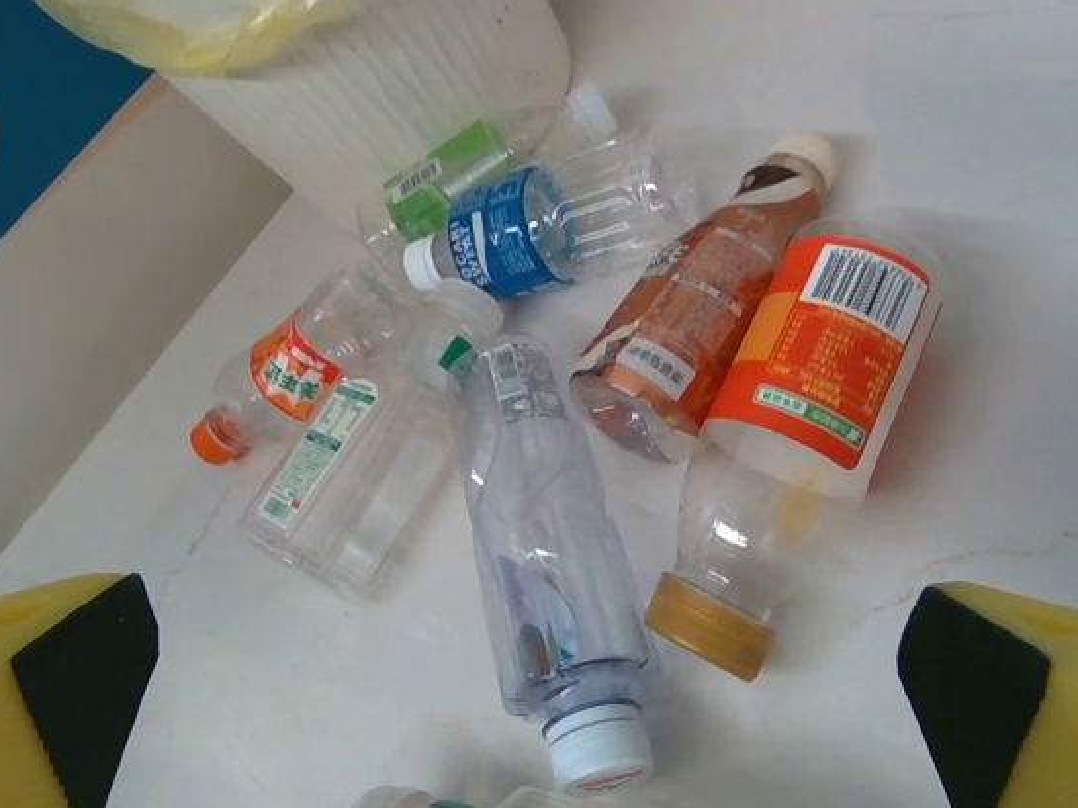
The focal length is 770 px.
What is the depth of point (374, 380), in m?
0.371
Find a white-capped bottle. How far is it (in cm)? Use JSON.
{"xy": [574, 650], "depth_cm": 25.7}
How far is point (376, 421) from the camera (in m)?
0.356
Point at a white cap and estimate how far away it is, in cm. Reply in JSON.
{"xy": [601, 748], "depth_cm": 23.4}
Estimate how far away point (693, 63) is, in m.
0.470
